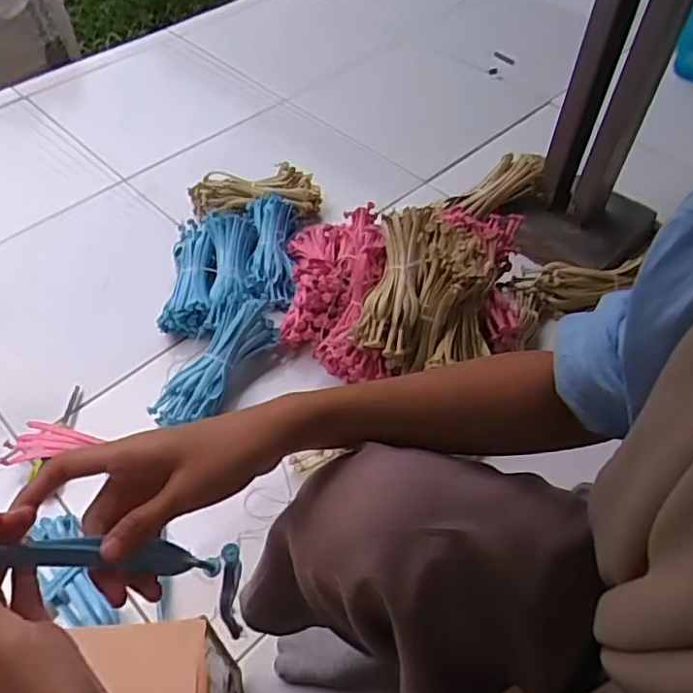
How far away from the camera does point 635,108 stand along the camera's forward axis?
33.99 inches

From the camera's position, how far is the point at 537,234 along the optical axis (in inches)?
39.16

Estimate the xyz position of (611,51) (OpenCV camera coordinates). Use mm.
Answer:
(339, -376, 803)

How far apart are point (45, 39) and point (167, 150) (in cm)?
38.7

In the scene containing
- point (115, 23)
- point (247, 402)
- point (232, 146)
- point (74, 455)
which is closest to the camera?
point (74, 455)

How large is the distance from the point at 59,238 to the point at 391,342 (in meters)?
0.73

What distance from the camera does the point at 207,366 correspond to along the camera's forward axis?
823 mm

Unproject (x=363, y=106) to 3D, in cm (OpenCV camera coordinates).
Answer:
(3.9, -54.8, 143.4)

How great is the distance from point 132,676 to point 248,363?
1.490ft

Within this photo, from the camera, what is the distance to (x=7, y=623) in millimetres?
239

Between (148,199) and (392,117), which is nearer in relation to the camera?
(148,199)

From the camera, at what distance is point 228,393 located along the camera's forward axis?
86.3cm

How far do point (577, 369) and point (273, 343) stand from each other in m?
0.56

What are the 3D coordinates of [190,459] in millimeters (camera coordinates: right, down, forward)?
(-81, 59, 327)

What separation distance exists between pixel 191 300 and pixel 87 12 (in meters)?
1.41

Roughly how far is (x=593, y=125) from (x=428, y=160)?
778 millimetres

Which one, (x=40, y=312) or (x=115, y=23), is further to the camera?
(x=115, y=23)

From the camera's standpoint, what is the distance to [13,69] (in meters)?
1.50

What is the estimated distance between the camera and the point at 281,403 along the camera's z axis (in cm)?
35.9

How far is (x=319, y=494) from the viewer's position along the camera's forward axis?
1.198 ft

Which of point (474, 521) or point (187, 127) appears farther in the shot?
point (187, 127)

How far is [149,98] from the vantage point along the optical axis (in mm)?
1403

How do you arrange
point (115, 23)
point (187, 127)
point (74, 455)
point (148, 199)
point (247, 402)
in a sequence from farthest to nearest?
point (115, 23) > point (187, 127) > point (148, 199) > point (247, 402) > point (74, 455)
